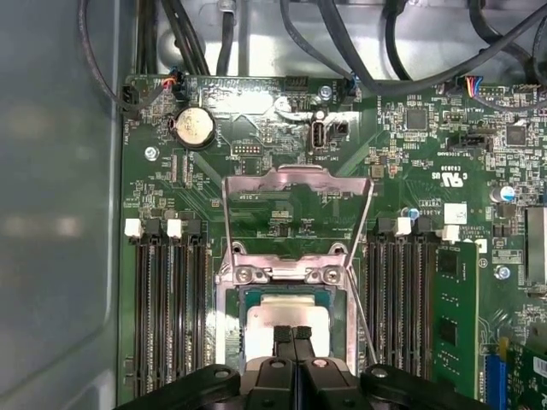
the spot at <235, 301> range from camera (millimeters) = 180
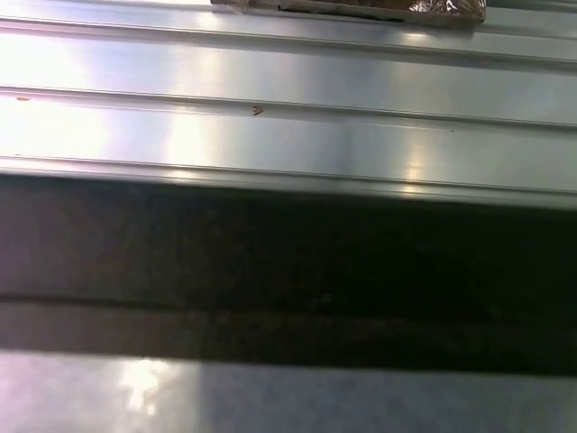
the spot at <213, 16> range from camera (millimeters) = 206
